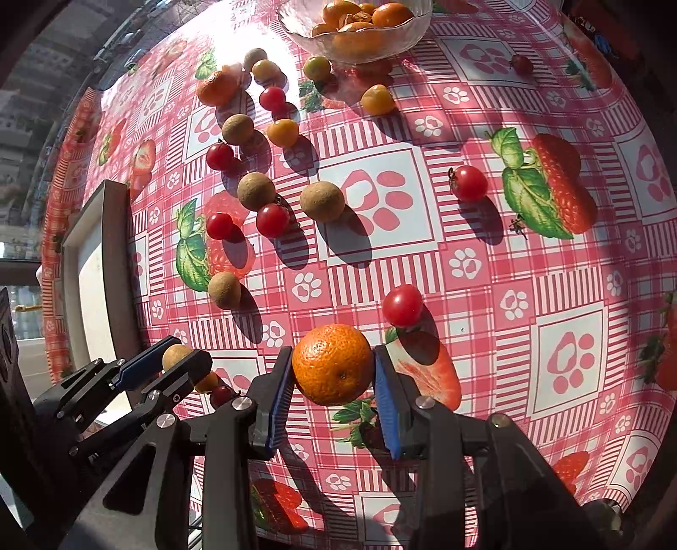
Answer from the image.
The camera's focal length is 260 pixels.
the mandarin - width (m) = 0.03
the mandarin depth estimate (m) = 0.10
